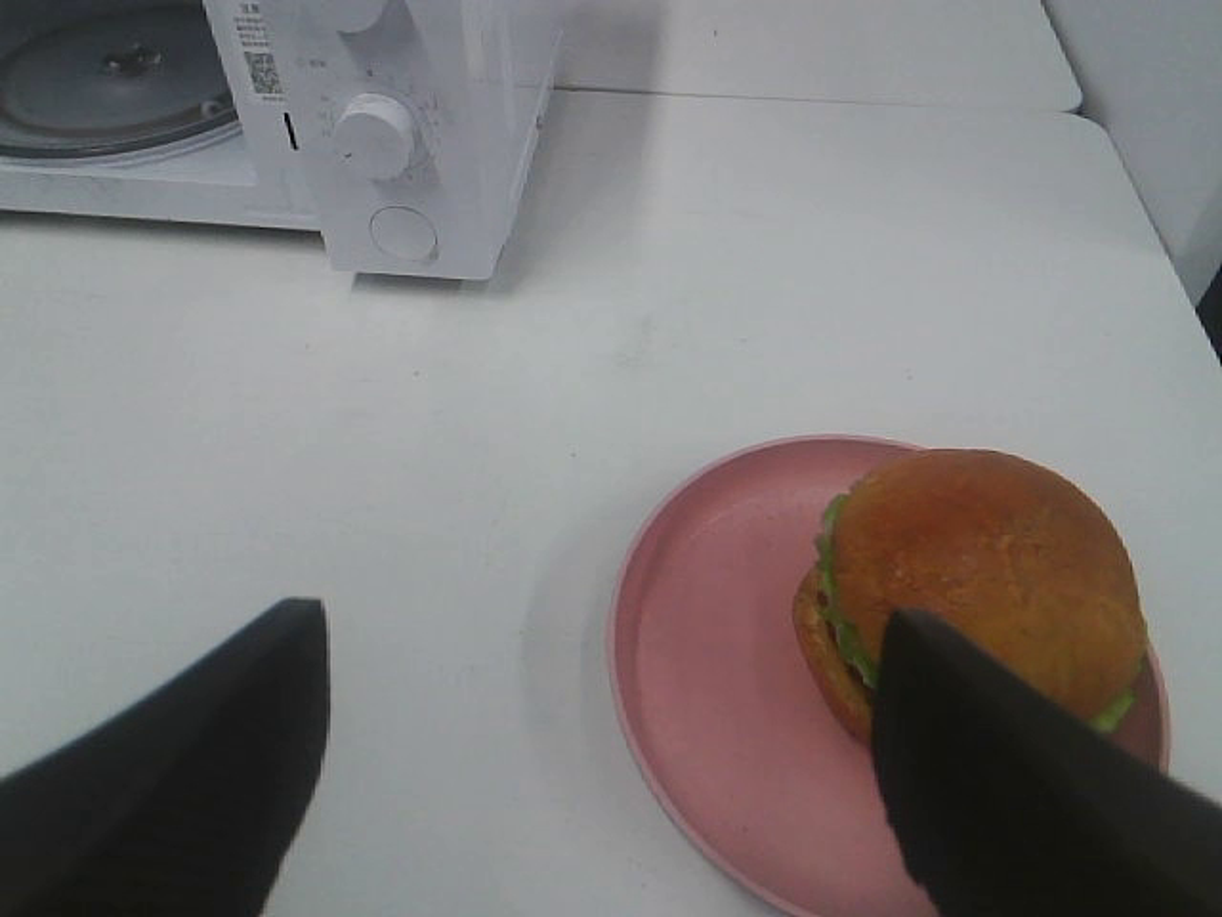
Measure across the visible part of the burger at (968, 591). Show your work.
Physical size ~ 11.7 cm
Edge pixels: (796, 596), (1136, 588)
Apparent size = sqrt((1136 - 796)**2 + (596 - 588)**2) = 340 px
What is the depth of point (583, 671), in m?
0.381
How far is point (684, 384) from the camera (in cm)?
49.2
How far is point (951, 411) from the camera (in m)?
0.478
